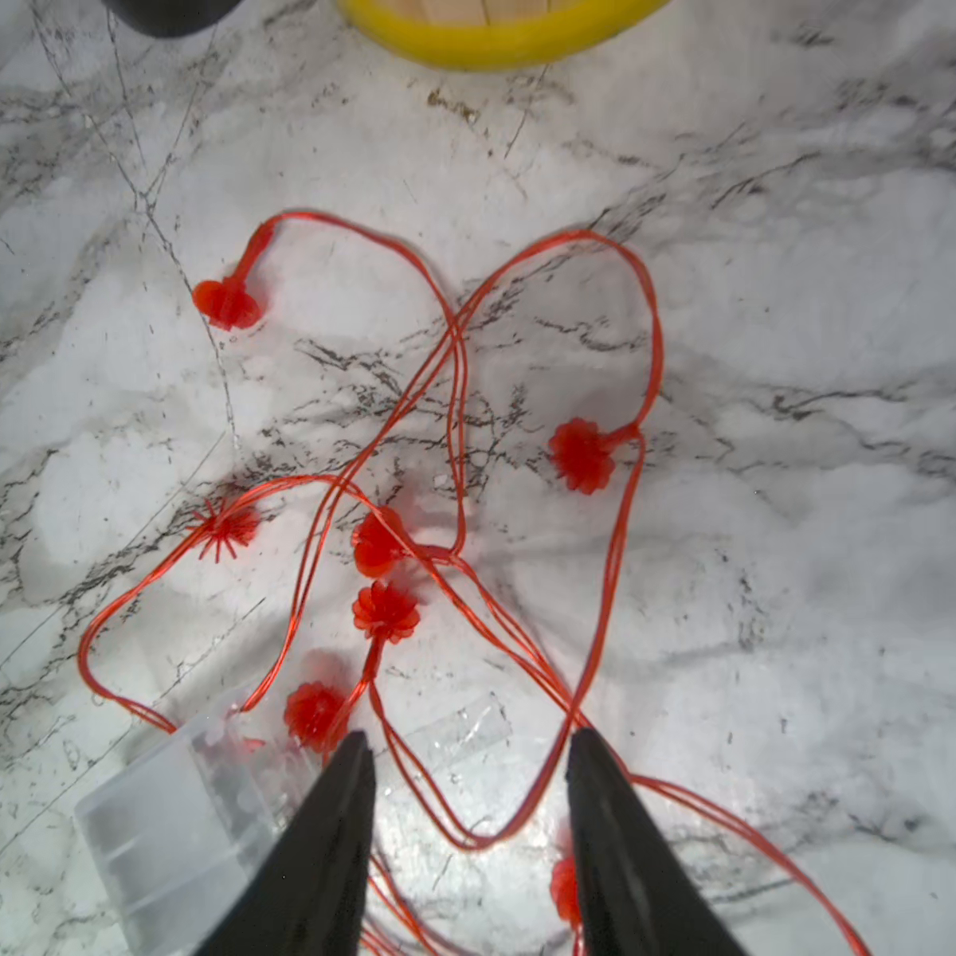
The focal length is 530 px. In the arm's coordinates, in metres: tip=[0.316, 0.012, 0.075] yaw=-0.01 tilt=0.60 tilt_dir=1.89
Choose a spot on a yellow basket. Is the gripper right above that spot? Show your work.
Yellow basket: pixel (460, 34)
Spot straight below the gripper: (520, 672)
Offset right in the image ~ -0.014 m
Offset up in the image ~ 0.174 m
Image right, in the arm's axes = (cos(yaw), sin(yaw)) = (cos(-0.01), sin(-0.01)) = (1.000, -0.010)
Image up, in the arm's axes = (-sin(yaw), cos(yaw)) = (0.010, 1.000)
Move = offset right * image right + offset up * image up = -0.014 * (1.000, -0.010) + 0.174 * (0.010, 1.000) = (-0.012, 0.174) m
Target = tip + move = (0.316, 0.012) + (-0.012, 0.174) = (0.304, 0.186) m
Length of the move = sqrt((-0.012)**2 + 0.174**2) = 0.174 m
Lined up (within 0.02 m)? 0.174 >= 0.02, so no
